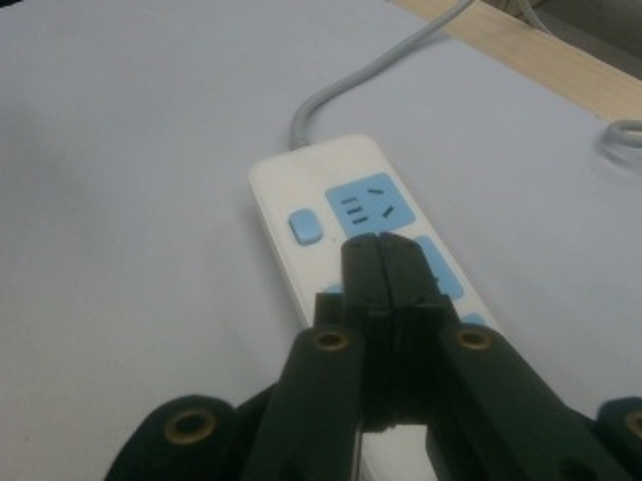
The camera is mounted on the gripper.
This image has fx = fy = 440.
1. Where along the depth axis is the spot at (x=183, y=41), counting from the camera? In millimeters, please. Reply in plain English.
The spot at (x=183, y=41) lies at roughly 338 mm from the camera.
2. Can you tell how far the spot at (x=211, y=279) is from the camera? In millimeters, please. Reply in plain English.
From where the picture was taken, the spot at (x=211, y=279) is about 221 mm away.
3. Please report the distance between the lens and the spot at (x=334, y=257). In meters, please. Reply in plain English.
The spot at (x=334, y=257) has a depth from the camera of 0.192 m.
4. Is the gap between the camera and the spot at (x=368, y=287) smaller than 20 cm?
yes
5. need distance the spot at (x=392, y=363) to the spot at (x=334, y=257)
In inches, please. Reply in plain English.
From the spot at (x=392, y=363) to the spot at (x=334, y=257) it is 4.4 in.
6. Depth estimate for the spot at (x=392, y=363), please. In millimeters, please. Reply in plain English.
The distance from the camera to the spot at (x=392, y=363) is 81 mm.
